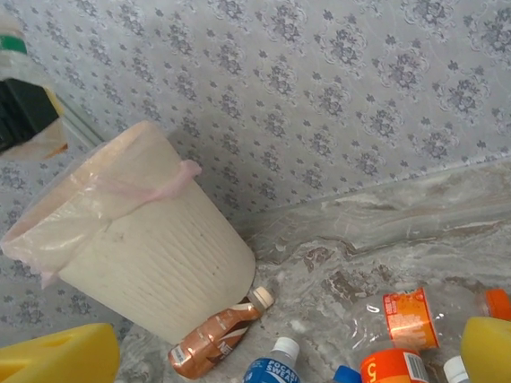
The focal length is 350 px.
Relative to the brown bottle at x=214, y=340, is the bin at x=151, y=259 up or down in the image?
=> up
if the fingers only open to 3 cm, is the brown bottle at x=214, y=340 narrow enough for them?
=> no
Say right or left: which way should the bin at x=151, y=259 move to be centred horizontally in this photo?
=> right
